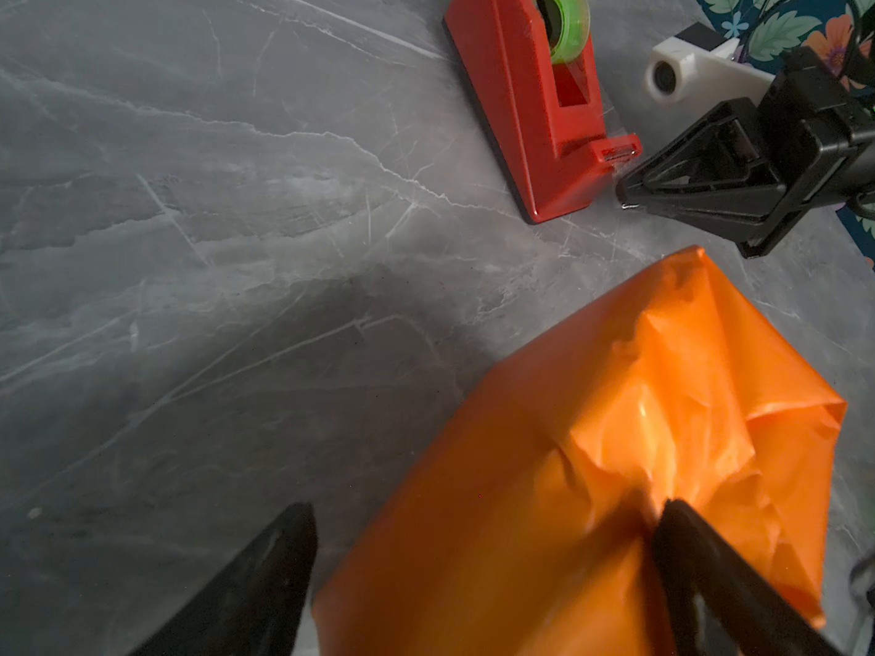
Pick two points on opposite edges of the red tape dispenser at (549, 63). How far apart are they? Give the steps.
Actual span ≈ 7.7 cm
Edge pixels: (475, 94), (591, 46)
Span in the image = sqrt((591 - 475)^2 + (94 - 46)^2) = 126 px
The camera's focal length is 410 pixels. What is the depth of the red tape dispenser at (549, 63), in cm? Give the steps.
Depth = focal length * actual span / span in the image = 410 * 7.7 / 126 = 25.1 cm
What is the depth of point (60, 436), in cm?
14.5
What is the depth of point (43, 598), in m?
0.131
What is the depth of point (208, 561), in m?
0.151
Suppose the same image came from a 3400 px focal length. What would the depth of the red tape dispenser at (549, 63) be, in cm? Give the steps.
Depth = focal length * actual span / span in the image = 3400 * 7.7 / 126 = 207.8 cm
